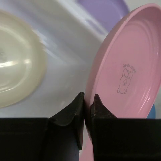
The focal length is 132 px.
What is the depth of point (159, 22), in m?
0.181
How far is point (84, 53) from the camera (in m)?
0.376
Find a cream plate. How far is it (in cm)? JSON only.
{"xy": [9, 63], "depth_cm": 29.9}
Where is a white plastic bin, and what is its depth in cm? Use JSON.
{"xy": [66, 50], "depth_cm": 35.2}
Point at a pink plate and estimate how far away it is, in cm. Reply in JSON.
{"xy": [133, 67], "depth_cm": 20.5}
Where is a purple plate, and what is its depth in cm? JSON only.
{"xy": [103, 9], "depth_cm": 39.2}
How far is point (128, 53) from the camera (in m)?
0.185
